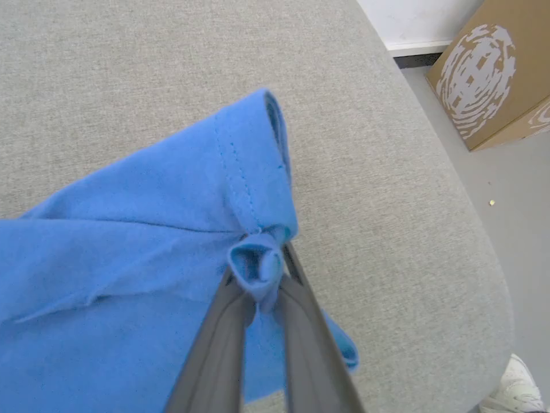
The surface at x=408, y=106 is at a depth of 24cm.
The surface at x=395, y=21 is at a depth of 62cm.
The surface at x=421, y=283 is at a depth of 19cm.
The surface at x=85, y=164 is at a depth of 16cm.
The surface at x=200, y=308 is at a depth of 14cm.
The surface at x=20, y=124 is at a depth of 16cm.
